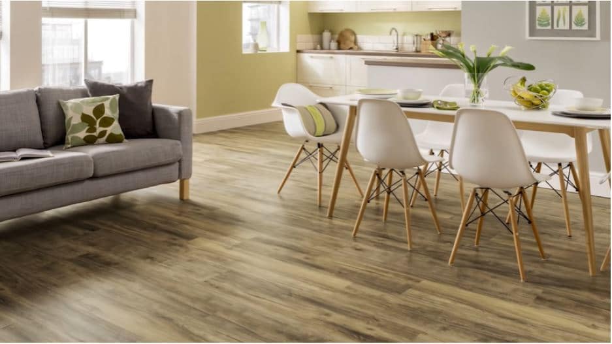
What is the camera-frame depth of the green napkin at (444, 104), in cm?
405.9
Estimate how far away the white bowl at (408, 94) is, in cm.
432.0
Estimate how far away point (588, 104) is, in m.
3.82
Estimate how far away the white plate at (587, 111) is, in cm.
376.6
